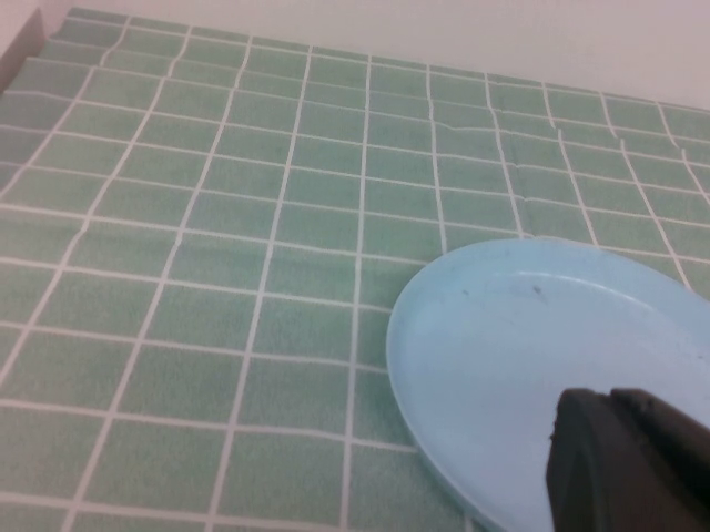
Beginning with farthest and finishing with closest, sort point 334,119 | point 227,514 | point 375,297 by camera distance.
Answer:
point 334,119, point 375,297, point 227,514

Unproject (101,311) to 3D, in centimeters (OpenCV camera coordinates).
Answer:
(-12.7, 2.0, 33.7)

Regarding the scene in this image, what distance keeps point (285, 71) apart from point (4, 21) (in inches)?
8.81

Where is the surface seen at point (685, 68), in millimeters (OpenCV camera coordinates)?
(273, -170, 567)

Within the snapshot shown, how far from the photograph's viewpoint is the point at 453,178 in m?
0.460

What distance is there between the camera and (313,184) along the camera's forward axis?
1.435 feet

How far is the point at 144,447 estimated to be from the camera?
0.281m

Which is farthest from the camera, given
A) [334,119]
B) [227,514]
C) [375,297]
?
[334,119]

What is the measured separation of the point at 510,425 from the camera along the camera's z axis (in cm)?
31.3

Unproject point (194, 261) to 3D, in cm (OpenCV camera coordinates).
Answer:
(-9.0, -0.6, 37.1)

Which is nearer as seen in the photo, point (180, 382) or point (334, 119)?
point (180, 382)

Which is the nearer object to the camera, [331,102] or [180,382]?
[180,382]

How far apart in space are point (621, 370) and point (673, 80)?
337 mm

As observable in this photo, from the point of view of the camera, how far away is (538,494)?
288mm

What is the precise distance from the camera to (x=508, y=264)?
39.4 centimetres

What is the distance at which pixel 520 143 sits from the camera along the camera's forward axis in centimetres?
50.7

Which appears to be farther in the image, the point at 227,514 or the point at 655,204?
the point at 655,204

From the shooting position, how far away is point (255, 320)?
0.341 meters

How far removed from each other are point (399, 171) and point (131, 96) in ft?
0.680

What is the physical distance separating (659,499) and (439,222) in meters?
0.347

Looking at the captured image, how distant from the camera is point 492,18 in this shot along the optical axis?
55.6 centimetres

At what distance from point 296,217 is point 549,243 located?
0.495 ft

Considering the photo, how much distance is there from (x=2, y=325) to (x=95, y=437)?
0.283ft
